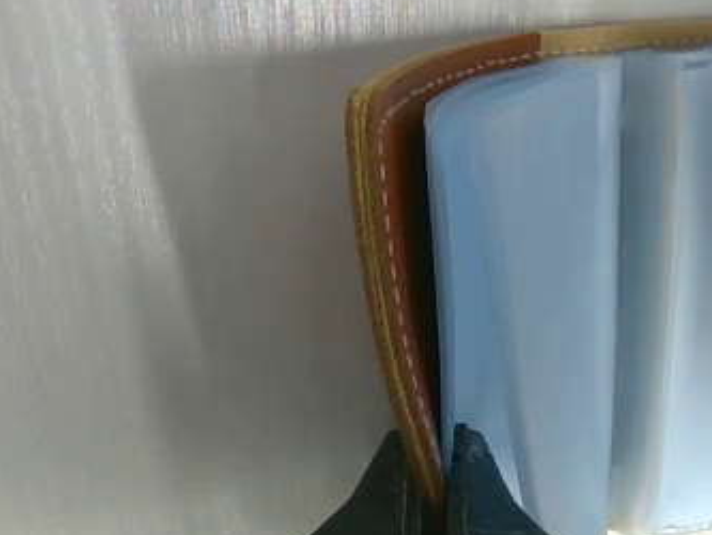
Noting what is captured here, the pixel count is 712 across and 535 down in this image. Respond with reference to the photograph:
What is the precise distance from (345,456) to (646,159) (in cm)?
7.2

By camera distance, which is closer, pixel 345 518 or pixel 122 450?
pixel 345 518

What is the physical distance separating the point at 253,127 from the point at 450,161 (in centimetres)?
3.2

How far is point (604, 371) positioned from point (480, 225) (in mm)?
48

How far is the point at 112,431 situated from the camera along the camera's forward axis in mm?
125

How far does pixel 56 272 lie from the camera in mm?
116

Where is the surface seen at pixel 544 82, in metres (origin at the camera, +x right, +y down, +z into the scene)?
(0.027, -0.026, 0.119)

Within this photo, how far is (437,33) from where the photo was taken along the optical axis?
130mm

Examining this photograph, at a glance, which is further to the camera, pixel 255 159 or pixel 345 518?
pixel 255 159

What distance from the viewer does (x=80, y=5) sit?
109 millimetres

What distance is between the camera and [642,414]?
151 mm

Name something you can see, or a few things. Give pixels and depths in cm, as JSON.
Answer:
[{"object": "card holder", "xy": [392, 215], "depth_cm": 10.4}]

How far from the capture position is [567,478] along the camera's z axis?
140 millimetres

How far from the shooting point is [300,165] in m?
0.126

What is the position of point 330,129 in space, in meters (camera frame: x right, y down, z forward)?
(-0.004, -0.020, 0.127)

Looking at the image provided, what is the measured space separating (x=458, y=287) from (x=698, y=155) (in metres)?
0.058

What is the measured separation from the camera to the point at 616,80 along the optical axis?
5.20 inches
